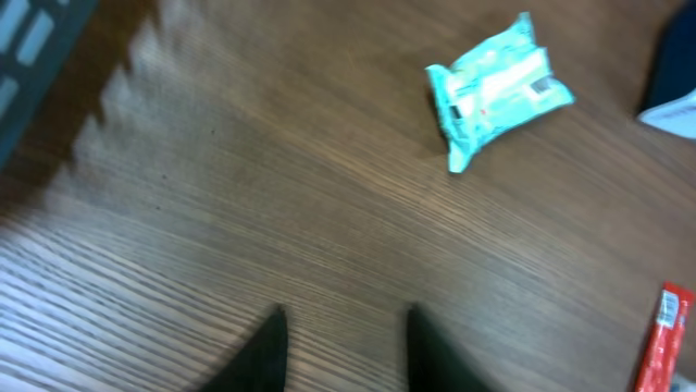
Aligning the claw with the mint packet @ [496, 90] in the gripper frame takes 11.0 cm to the right and 2.8 cm up.
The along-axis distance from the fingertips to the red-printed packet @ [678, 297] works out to 20.4 cm.
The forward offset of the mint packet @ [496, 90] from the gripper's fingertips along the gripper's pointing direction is 20.1 cm.
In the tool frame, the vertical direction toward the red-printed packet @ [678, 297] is down.
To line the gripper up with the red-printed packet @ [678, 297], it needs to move 33.3 cm to the right.
